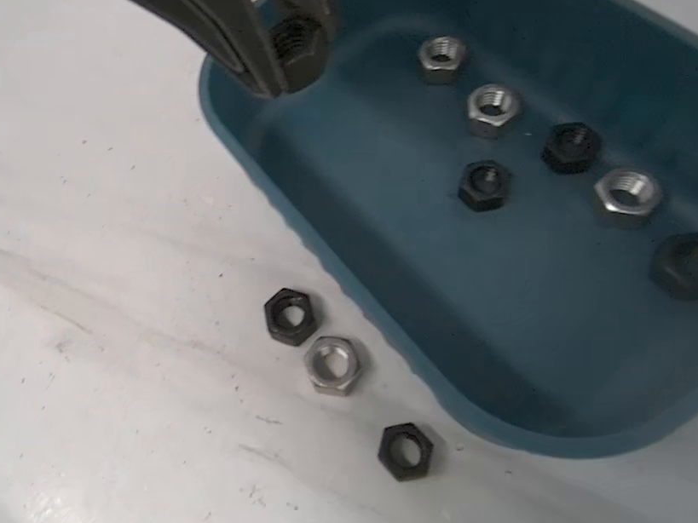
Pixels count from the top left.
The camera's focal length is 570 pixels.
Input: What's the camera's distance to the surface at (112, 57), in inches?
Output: Approximately 15.2 in
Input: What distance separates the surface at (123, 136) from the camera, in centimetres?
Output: Approximately 35.6 cm
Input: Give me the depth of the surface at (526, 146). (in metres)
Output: Approximately 0.330 m
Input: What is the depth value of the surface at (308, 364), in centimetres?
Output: Approximately 27.9 cm
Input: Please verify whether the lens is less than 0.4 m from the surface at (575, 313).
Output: Yes
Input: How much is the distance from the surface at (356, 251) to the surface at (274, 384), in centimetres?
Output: Approximately 7.7 cm
